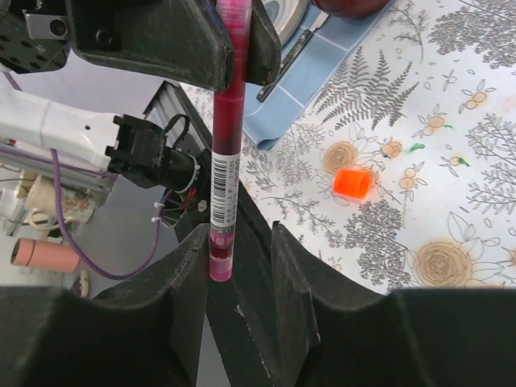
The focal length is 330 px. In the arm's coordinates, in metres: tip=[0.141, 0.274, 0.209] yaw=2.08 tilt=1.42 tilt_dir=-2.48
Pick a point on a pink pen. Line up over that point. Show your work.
Pink pen: pixel (233, 5)
Where the gripper would land: (408, 290)
Error right in the picture ≈ 0.059 m (measured parallel to the ground, though from here the point appears left of the landing spot)
Error up in the picture ≈ 0.034 m
Picture right, in the arm's axes = (cos(yaw), sin(yaw)) = (cos(2.08), sin(2.08)) = (-0.487, 0.873)
Picture up, in the arm's axes = (-sin(yaw), cos(yaw)) = (-0.873, -0.487)
Move = error right * picture right + error up * picture up = 0.059 * (-0.487, 0.873) + 0.034 * (-0.873, -0.487) = (-0.058, 0.035) m
Goal = tip + move = (0.141, 0.274) + (-0.058, 0.035) = (0.083, 0.309) m
Length of the move = sqrt((-0.058)^2 + 0.035^2) = 0.068 m
Lined up before moving (within 0.02 m)? 0.068 >= 0.02, so no
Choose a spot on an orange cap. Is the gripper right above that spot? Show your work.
Orange cap: pixel (352, 183)
Where the gripper would land: (408, 290)
Error right in the picture ≈ -0.025 m
Error up in the picture ≈ 0.103 m
Picture right, in the arm's axes = (cos(yaw), sin(yaw)) = (cos(2.08), sin(2.08)) = (-0.487, 0.873)
Picture up, in the arm's axes = (-sin(yaw), cos(yaw)) = (-0.873, -0.487)
Move = error right * picture right + error up * picture up = -0.025 * (-0.487, 0.873) + 0.103 * (-0.873, -0.487) = (-0.078, -0.072) m
Goal = tip + move = (0.141, 0.274) + (-0.078, -0.072) = (0.063, 0.202) m
Length of the move = sqrt((-0.078)^2 + (-0.072)^2) = 0.106 m
Lined up (within 0.02 m)? 0.106 >= 0.02, so no
